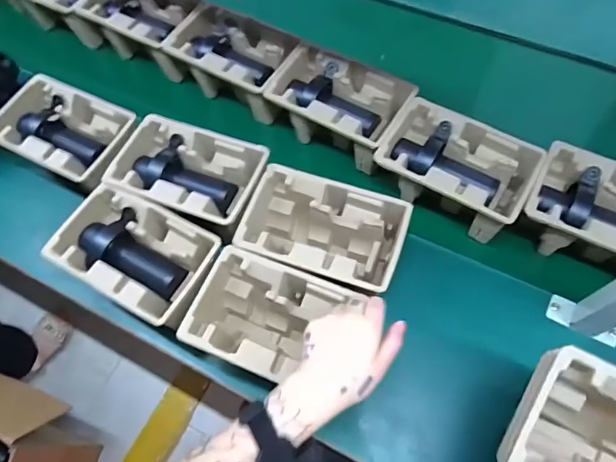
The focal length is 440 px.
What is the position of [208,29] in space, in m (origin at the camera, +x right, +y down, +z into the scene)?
(-0.192, -0.390, 0.869)

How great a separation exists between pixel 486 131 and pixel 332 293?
35.3 centimetres

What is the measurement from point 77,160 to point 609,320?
812 mm

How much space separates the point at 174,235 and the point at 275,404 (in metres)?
0.361

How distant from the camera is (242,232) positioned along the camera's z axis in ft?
2.077

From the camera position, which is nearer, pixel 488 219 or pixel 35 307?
pixel 488 219

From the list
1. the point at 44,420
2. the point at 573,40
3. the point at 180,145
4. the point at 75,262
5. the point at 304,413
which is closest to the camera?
the point at 304,413

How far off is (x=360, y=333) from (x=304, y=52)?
1.816 feet

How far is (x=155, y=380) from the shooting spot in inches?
55.06

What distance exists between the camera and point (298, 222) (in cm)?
70.8

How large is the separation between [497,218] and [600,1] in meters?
0.545

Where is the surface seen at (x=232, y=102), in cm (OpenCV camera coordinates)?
(-14.9, -25.3, 88.2)

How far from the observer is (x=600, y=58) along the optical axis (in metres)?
0.872

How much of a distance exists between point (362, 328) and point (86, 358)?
4.097ft

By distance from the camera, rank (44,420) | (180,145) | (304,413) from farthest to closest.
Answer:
(44,420)
(180,145)
(304,413)

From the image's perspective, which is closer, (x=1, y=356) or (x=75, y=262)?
(x=75, y=262)

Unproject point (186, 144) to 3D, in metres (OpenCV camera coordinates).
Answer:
(-0.193, -0.138, 0.717)

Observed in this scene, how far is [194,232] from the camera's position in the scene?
64.7 cm

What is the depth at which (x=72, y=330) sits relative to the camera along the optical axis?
1.424 metres

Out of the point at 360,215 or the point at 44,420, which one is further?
the point at 44,420

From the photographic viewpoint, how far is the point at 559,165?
0.684 metres

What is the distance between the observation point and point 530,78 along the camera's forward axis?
924 millimetres

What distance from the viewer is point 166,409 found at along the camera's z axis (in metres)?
1.367
